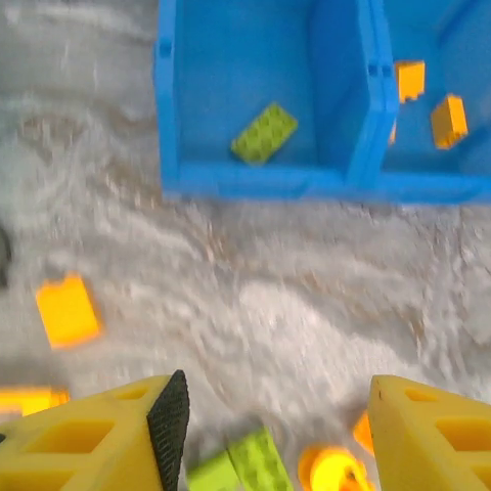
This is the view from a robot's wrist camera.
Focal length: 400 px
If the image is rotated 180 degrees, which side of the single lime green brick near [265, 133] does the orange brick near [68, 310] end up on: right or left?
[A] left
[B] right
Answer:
B
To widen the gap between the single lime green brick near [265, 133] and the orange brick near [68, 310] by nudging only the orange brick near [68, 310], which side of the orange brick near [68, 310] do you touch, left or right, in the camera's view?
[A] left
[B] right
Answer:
B
